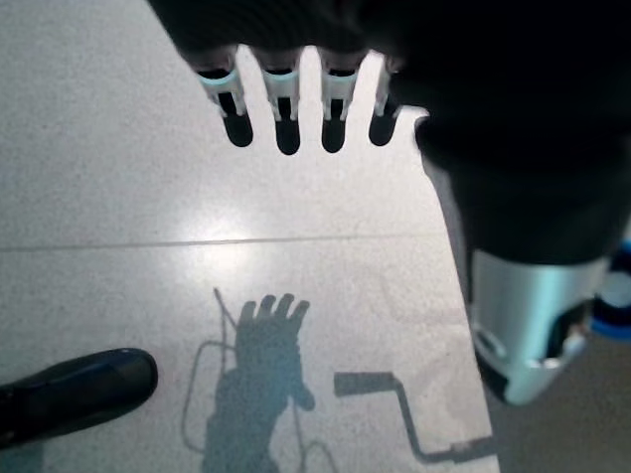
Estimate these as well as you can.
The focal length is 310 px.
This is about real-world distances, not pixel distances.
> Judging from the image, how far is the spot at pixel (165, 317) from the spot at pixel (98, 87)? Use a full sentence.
Measured in 3D, the distance from the spot at pixel (165, 317) to the spot at pixel (98, 87) is 31.5 centimeters.
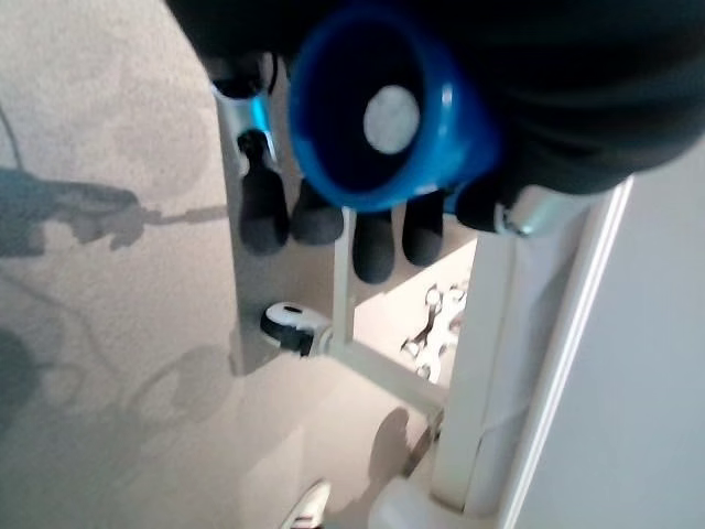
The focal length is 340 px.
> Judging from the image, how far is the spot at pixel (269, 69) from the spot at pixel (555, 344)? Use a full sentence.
Measured in 3D, the distance from the spot at pixel (269, 69) to the spot at pixel (555, 344) is 23.8 centimeters.
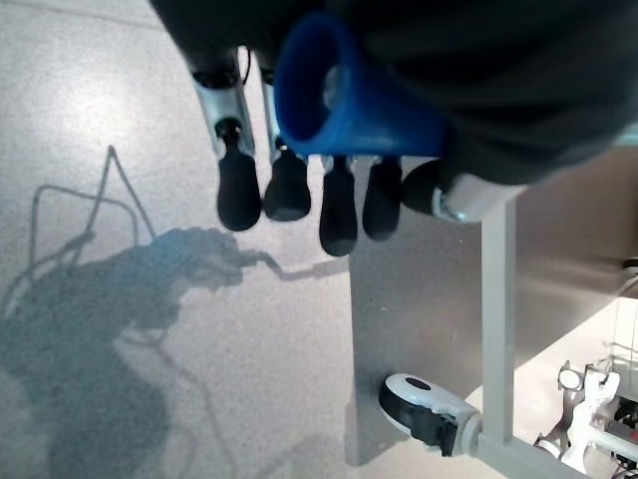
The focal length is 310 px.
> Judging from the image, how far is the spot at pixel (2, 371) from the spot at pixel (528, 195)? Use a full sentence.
Measured in 3D, the distance from the spot at pixel (2, 371) to the spot at pixel (528, 195) is 106.6 centimeters.
